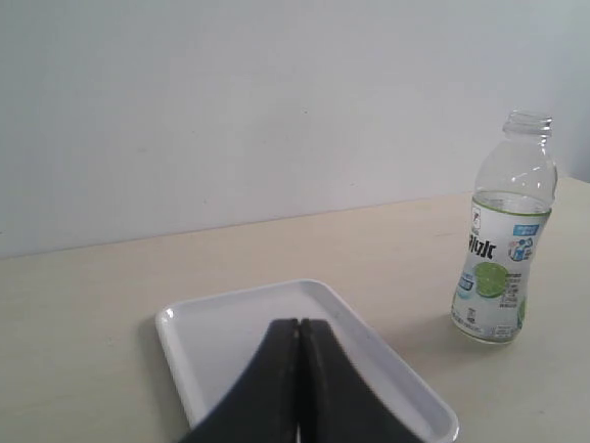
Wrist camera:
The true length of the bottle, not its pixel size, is 8.7 inches.
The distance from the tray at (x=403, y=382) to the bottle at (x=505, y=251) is 6.1 inches.
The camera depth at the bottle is 18.5 inches.
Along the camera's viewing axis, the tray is 17.2 inches out.
